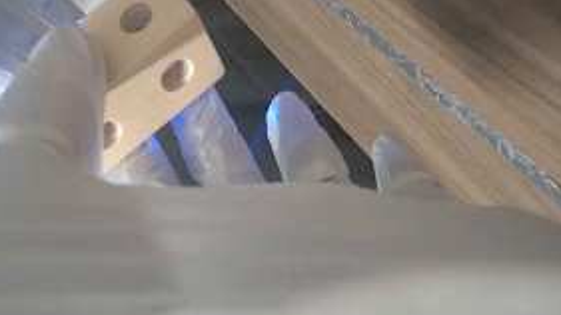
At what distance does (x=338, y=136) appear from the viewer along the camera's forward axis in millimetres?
566

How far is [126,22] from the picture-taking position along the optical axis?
0.126 m

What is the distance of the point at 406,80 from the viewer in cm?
29.4

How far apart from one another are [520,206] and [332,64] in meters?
0.200

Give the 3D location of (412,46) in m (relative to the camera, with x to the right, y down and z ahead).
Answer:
(0.071, -0.055, 0.255)

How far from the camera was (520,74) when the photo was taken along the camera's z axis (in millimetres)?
191

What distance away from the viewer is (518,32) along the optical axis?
175mm

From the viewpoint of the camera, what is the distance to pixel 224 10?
2.284 ft

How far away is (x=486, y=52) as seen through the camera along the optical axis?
0.657ft

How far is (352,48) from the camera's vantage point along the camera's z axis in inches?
13.39

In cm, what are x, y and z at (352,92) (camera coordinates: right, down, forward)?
(6.3, -5.4, 41.6)

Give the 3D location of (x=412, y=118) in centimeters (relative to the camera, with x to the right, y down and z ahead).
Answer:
(9.2, -2.5, 32.8)

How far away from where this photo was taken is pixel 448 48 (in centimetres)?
22.4

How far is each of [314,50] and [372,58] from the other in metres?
0.123
